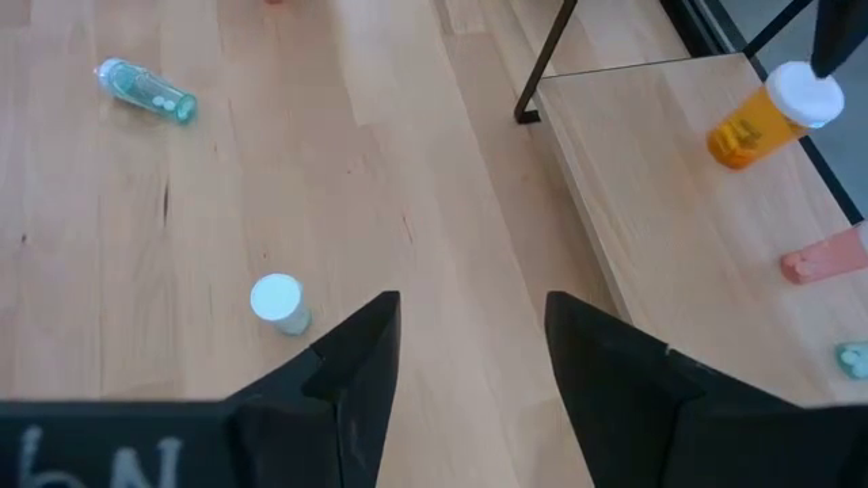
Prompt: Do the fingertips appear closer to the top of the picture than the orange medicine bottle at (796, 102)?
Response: No.

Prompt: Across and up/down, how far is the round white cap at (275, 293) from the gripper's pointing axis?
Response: 9.7 centimetres to the left and 5.4 centimetres down.

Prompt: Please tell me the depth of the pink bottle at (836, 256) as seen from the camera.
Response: 26.6 centimetres.

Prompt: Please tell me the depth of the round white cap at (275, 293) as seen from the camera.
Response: 23.8 centimetres.

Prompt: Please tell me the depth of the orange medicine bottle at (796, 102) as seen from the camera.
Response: 26.6 centimetres.

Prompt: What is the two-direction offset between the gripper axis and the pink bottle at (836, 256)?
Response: 23.5 centimetres to the right and 4.7 centimetres down.

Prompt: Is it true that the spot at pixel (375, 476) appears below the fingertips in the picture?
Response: Yes.

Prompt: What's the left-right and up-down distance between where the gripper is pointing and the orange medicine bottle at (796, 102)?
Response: 21.1 centimetres to the right and 4.2 centimetres up.

